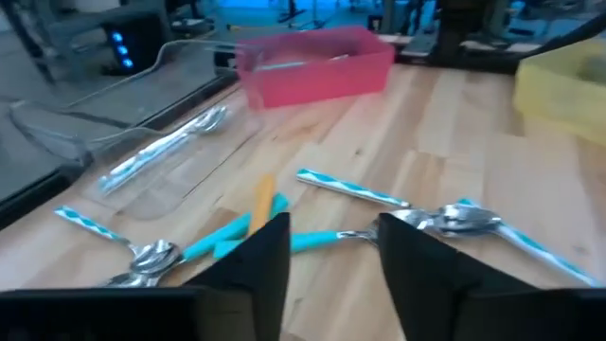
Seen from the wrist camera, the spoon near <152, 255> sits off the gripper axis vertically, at 104 mm down.
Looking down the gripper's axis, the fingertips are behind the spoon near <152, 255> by 131 mm.
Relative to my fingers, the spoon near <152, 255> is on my left.
